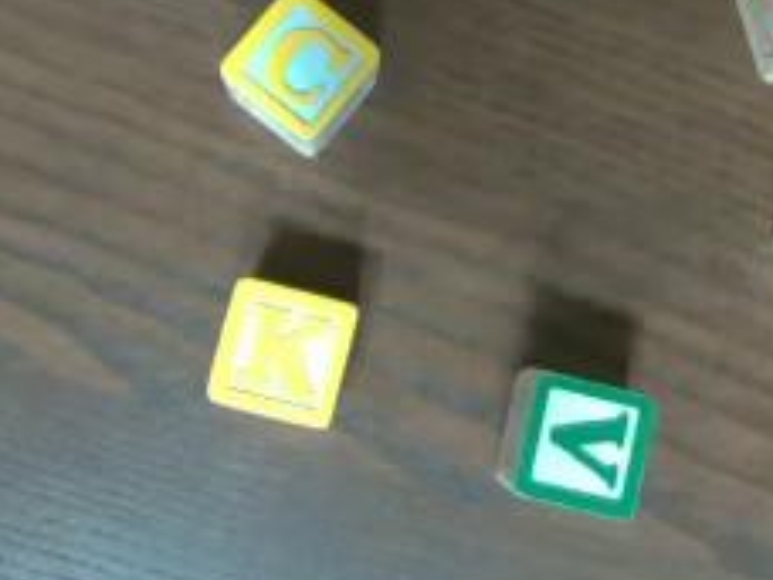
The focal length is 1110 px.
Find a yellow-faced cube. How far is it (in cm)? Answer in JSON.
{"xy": [286, 327], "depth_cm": 26.3}
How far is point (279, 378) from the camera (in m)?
0.261
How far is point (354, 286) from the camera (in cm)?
29.6
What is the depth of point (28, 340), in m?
0.286
